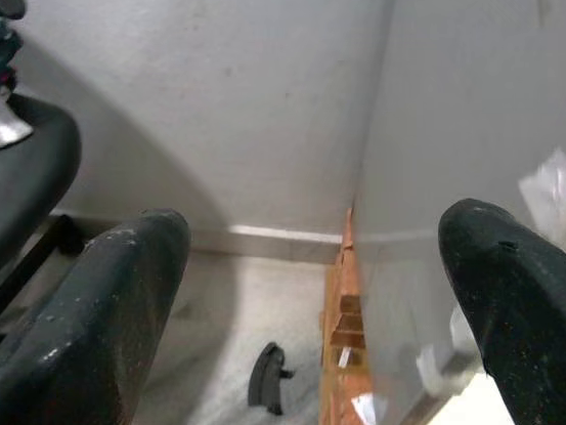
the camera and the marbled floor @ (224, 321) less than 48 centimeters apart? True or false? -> false
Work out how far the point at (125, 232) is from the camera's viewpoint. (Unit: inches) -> 3.0 inches
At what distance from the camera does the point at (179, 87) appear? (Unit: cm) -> 65.9 centimeters
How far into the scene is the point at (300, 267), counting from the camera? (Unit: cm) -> 91.5 centimeters
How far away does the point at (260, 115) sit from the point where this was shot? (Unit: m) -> 0.682 meters
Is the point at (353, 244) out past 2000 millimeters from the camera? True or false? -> false
